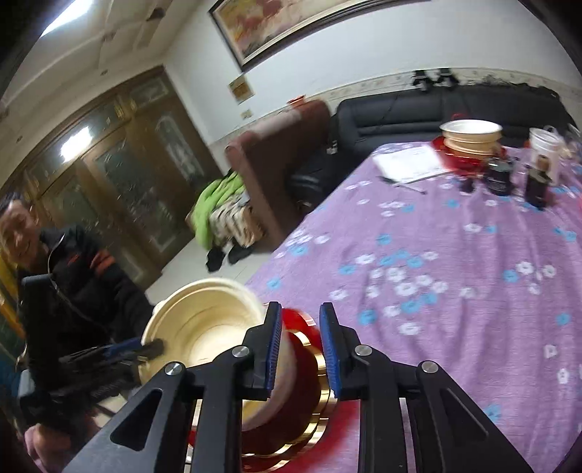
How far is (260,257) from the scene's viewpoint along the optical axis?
183.4cm

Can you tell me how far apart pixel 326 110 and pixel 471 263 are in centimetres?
178.6

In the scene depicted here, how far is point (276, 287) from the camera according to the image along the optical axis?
0.34 m

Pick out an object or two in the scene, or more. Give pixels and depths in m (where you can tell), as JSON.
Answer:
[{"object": "pen", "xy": [410, 187], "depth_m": 0.411}, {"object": "purple flowered cloth", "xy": [454, 254], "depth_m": 0.254}, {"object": "red plate", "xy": [450, 159], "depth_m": 0.367}, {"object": "seated man", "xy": [54, 276]}, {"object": "white cup", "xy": [543, 153]}]

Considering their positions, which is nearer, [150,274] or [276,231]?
[276,231]

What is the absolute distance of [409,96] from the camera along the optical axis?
105.1cm

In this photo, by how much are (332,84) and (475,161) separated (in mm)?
1650

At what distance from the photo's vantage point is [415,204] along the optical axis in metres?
0.37

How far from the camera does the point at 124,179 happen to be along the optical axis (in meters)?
2.11

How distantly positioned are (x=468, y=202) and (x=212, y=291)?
16.65 inches

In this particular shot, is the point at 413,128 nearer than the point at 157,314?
No

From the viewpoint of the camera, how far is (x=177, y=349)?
197mm

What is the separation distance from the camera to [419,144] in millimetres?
545

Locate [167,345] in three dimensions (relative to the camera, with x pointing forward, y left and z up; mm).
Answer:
(189, 134, -99)

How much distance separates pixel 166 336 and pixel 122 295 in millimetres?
415

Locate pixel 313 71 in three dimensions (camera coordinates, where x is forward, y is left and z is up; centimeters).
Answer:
(143.0, -14.2, 149.3)

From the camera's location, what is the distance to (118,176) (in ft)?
6.65

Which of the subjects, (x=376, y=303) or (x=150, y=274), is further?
(x=150, y=274)
